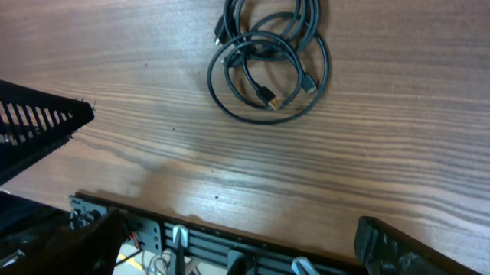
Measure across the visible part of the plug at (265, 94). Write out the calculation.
True size ≈ 3.2 cm
Endpoints: (259, 88), (278, 107)
Apparent size = sqrt((278 - 259)^2 + (107 - 88)^2) = 27 px
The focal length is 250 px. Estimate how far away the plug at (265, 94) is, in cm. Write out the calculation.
Depth = focal length * true size / apparent size = 250 * 3.2 / 27 = 29.6 cm
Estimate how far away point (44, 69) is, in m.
0.481
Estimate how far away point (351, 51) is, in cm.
28.1
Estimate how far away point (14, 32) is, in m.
0.489
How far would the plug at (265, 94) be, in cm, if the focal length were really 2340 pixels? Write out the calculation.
Depth = focal length * true size / apparent size = 2340 * 3.2 / 27 = 277.3 cm
